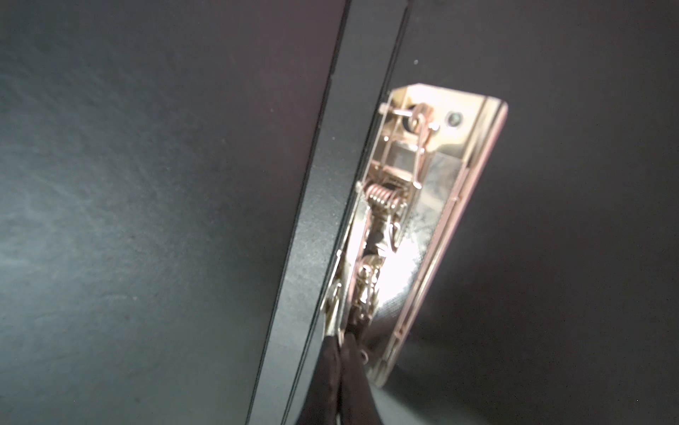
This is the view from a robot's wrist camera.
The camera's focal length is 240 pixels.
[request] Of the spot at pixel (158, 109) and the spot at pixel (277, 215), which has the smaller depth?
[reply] Depth-wise, of the spot at pixel (158, 109) and the spot at pixel (277, 215), the nearer is the spot at pixel (158, 109).
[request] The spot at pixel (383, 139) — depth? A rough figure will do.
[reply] From the lens, the spot at pixel (383, 139) is about 77 mm away.
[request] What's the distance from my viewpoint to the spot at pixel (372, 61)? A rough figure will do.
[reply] Measured from the camera, the spot at pixel (372, 61) is 74 mm away.
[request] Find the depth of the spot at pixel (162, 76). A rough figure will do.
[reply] The depth of the spot at pixel (162, 76) is 66 mm.
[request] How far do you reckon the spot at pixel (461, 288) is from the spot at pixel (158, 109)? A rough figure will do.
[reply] The real-world distance between the spot at pixel (461, 288) and the spot at pixel (158, 109) is approximately 102 mm.
